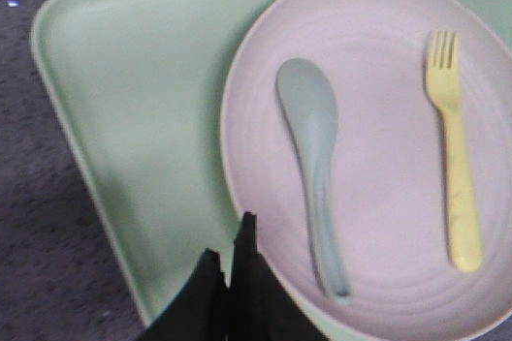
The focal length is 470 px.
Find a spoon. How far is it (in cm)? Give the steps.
Pixel: (304, 89)
Endpoints: (298, 58), (348, 299)
Apparent span = √((348 − 298)² + (299 − 58)²) = 246 px
True span ≈ 14.4 cm
Distance from the camera = focal length × true span / apparent span = 470 × 14.4 / 246 = 27.5 cm
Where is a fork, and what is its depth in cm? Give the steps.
Pixel: (464, 239)
Endpoints: (438, 31), (465, 271)
Apparent span = √((465 − 438)² + (271 − 31)²) = 242 px
True span ≈ 15.9 cm
Distance from the camera = focal length × true span / apparent span = 470 × 15.9 / 242 = 30.9 cm
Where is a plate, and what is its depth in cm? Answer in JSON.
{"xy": [363, 25], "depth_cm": 30.9}
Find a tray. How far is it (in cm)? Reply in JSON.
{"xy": [134, 50], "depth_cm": 26.3}
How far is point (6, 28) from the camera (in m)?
0.246
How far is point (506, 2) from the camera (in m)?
0.360
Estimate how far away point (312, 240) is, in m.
0.269
